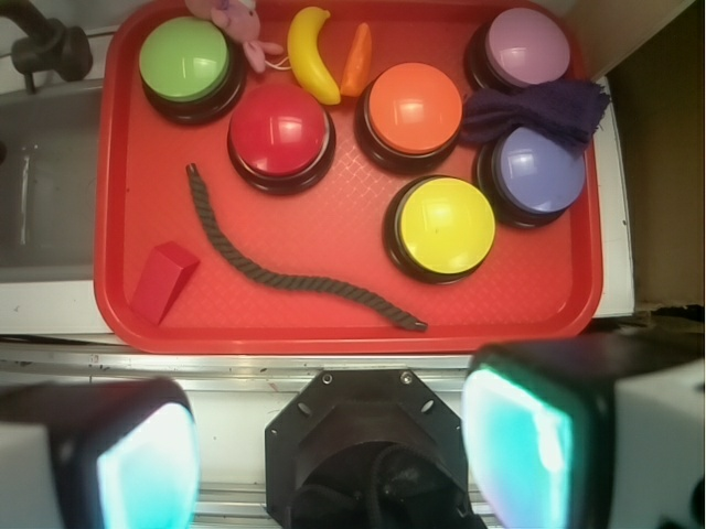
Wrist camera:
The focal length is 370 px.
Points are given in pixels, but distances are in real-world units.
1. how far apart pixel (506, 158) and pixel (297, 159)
154 millimeters
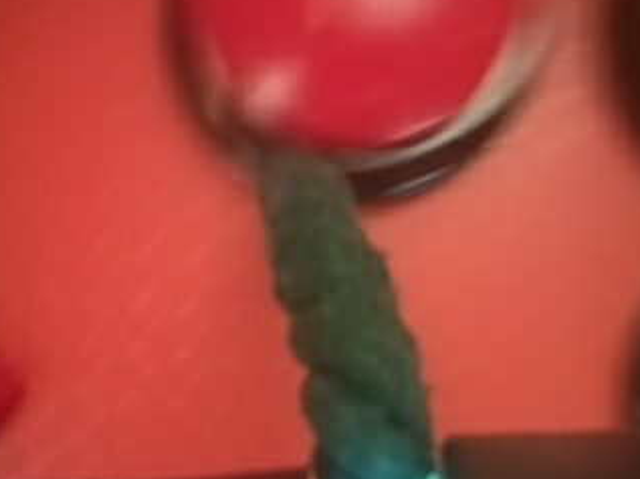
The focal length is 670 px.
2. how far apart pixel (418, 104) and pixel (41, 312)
102 millimeters
